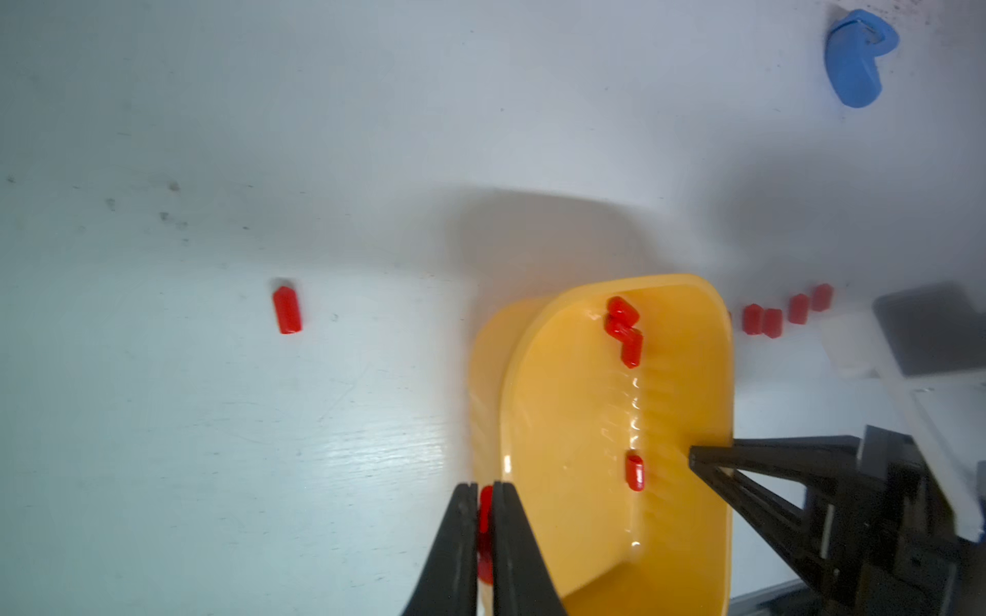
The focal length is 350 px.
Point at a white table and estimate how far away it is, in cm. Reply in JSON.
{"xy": [214, 453], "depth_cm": 18.8}
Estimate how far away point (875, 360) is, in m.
0.155
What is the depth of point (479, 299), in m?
0.223
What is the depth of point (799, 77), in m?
0.287
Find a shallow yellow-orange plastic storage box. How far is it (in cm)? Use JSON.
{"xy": [566, 417], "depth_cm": 24.5}
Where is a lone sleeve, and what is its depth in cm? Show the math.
Location: (286, 311)
Endpoints: (282, 286), (292, 333)
Size in the image = √((292 − 282)² + (333 − 286)²) = 48 px
Actual size ≈ 2.4 cm
Depth = focal length × actual size / size in the image = 350 × 2.4 / 48 = 17.5 cm
